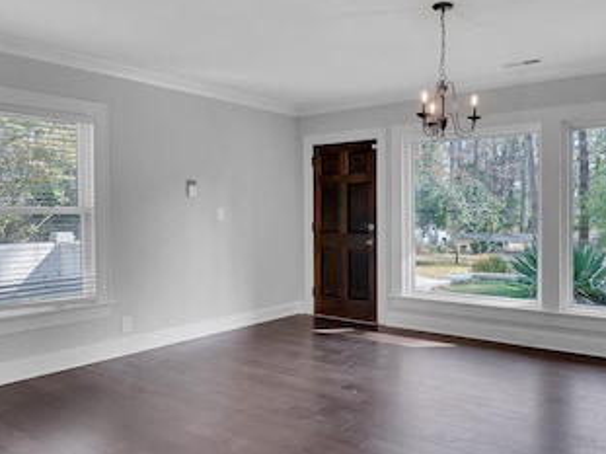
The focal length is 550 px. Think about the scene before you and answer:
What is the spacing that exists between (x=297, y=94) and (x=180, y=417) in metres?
3.69

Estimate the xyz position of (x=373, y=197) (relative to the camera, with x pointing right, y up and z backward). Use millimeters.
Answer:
(819, 333, -6175)

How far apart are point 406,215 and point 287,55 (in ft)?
7.54

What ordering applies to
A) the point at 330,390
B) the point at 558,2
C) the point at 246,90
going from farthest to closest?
the point at 246,90 → the point at 330,390 → the point at 558,2

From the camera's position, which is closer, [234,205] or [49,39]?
[49,39]

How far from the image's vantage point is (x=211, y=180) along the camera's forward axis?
587 cm

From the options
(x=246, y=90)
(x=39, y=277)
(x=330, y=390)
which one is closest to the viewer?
(x=330, y=390)

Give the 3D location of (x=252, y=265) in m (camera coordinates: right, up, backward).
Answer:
(-0.54, -0.44, -6.34)

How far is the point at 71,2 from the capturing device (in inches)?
141

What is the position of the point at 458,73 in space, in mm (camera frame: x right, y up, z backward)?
(1474, 1444, -4984)

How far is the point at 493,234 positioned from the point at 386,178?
1.33m

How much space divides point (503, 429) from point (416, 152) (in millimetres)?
3475

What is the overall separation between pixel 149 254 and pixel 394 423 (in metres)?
2.99

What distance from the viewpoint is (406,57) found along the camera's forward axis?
14.7 feet

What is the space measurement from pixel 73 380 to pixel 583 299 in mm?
4350

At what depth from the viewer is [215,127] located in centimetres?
589

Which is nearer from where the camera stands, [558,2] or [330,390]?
[558,2]

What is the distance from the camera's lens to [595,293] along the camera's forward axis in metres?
4.73

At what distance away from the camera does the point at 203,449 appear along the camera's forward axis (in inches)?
123

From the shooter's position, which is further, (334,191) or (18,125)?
(334,191)

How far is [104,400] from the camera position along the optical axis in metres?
4.00

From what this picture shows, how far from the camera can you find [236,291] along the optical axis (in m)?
6.18

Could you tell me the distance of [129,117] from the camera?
203 inches
